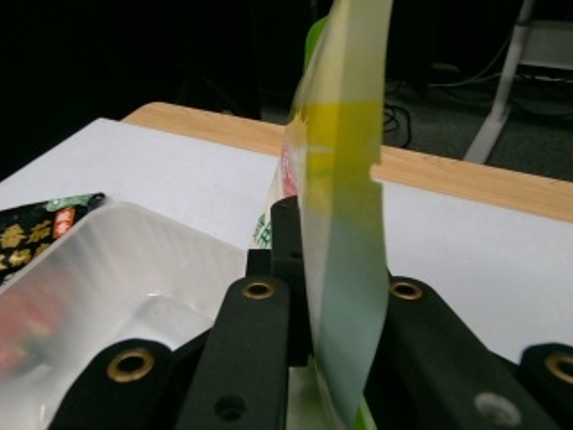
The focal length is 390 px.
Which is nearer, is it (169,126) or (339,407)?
(339,407)

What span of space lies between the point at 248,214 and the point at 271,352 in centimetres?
31.8

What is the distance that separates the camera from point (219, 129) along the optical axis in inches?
21.02

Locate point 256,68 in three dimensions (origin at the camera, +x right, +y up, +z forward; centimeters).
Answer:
(-11.4, 55.8, 148.3)

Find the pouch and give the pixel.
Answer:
[341, 223]

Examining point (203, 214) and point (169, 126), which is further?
point (169, 126)

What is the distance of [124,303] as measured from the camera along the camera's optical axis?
0.298 meters

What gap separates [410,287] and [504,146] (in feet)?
5.169

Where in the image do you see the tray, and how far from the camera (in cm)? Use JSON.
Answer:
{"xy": [88, 296], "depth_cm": 27.0}

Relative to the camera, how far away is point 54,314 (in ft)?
0.832

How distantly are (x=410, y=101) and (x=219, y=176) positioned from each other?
1545mm

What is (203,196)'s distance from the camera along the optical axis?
404 mm

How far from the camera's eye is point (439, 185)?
1.296 feet

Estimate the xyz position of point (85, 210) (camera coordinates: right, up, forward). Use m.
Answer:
(-0.197, 0.004, 0.374)

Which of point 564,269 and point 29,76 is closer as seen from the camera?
point 564,269

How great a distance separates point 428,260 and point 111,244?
239 mm

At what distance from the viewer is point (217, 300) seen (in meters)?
0.268

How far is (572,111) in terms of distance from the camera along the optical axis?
1538 millimetres

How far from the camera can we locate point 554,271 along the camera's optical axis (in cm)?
28.9
